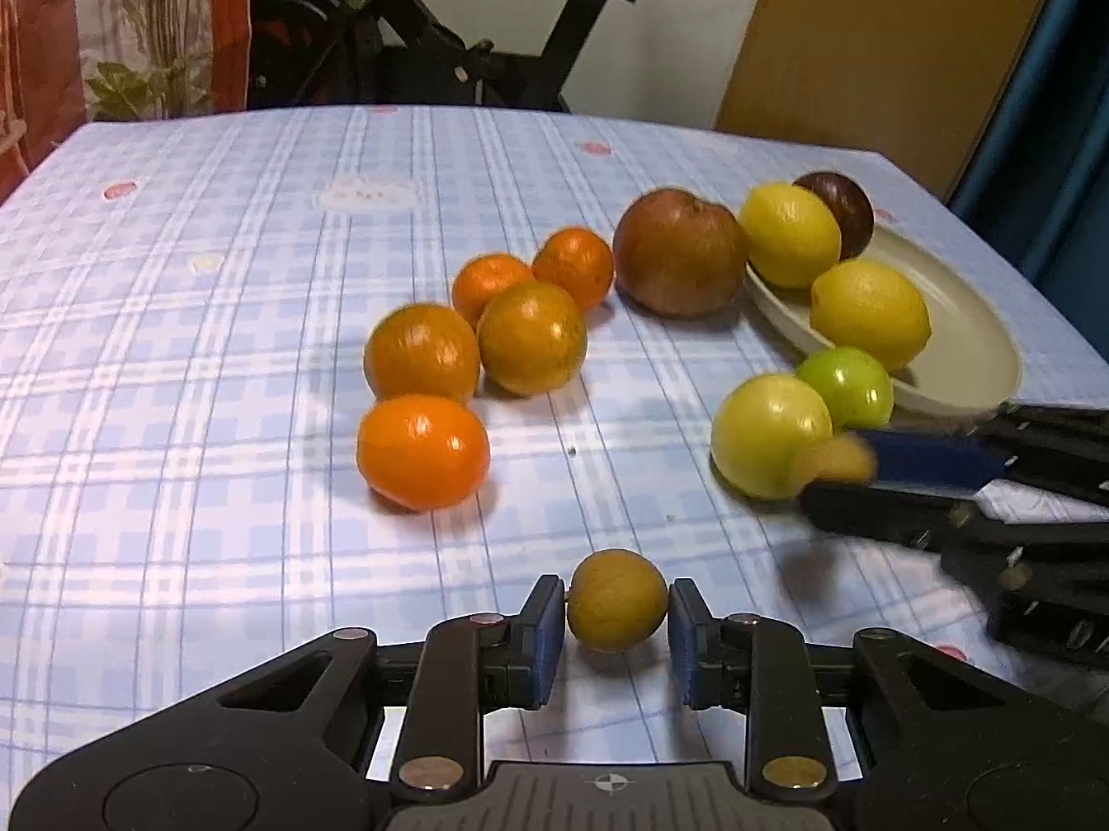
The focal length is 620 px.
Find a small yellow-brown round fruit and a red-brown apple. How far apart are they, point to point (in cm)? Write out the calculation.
Small yellow-brown round fruit: pixel (615, 596), depth ≈ 14.4 cm
Red-brown apple: pixel (677, 251), depth ≈ 26.8 cm
Offset across the image ≈ 12.7 cm
Depth offset = 26.8 - 14.4 = 12.4 cm
Straight-line distance = sqrt(offset across the image^2 + depth offset^2) = sqrt(12.7^2 + 12.4^2) = 17.7 cm
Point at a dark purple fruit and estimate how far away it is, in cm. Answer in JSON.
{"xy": [837, 201], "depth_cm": 33.0}
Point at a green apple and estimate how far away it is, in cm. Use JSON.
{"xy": [851, 382], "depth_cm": 23.5}
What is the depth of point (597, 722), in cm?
16.3
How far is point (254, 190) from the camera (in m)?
0.309
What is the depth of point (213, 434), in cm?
19.6
